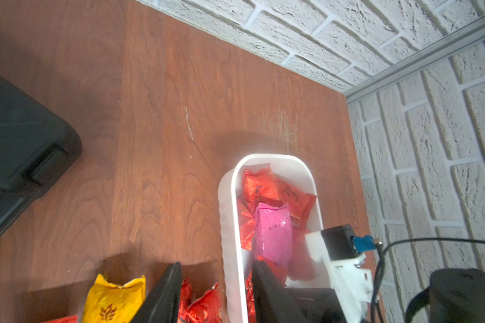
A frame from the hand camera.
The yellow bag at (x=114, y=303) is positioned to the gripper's left.
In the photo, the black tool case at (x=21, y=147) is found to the left of the gripper.
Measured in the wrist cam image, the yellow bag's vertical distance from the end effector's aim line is 11.0 cm down.
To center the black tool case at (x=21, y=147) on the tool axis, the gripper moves 16.5 cm left and 3.1 cm up.
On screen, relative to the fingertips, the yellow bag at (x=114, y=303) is lower.
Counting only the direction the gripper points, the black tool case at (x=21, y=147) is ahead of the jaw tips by 8.0 cm.
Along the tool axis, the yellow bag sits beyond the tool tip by 4.2 cm.
